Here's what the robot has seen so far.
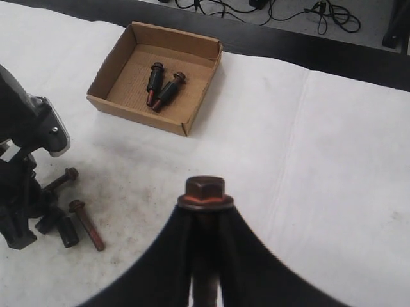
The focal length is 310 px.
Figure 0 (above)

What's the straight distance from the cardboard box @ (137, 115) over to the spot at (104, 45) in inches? 7.1 inches
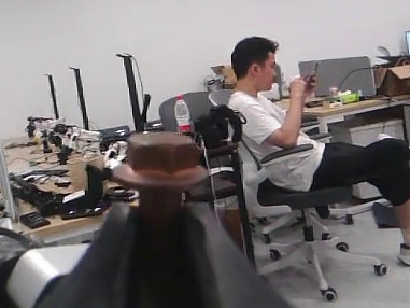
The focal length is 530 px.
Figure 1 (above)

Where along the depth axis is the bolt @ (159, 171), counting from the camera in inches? 4.2 inches
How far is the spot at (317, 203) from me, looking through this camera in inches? 104.6 inches
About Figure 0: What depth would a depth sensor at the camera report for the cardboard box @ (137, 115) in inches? 17.4 inches
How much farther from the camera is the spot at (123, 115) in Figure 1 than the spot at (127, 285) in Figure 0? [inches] 180.2 inches
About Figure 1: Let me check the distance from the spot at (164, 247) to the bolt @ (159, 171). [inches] 0.6 inches
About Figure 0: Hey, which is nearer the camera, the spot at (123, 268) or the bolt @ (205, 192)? The bolt @ (205, 192)
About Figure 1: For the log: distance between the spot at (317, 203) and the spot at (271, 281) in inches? 20.9 inches
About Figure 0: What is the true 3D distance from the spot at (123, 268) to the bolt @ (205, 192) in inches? 12.7 inches
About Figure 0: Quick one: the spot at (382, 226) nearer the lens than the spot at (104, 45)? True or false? True
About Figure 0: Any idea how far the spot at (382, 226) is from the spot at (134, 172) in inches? 12.7 inches
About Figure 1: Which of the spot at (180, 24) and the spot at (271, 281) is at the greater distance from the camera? The spot at (180, 24)
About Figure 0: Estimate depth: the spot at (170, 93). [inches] 18.7 inches
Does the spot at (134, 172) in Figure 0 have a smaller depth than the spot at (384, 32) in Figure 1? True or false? True
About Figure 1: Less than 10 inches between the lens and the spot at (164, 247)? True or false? True
